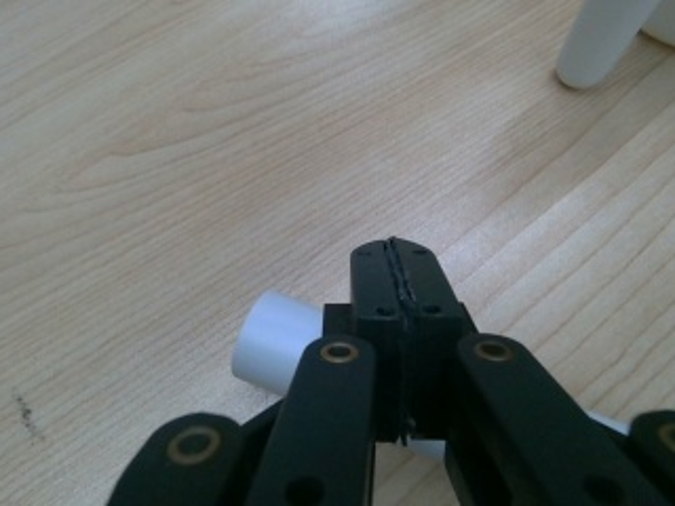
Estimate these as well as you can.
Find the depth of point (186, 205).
15.6 cm
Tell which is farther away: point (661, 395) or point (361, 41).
Point (361, 41)
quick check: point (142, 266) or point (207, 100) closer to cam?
Point (142, 266)
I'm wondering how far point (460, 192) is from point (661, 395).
8.2 cm
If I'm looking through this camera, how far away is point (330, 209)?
15.3 cm
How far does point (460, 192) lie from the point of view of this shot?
15.2 cm
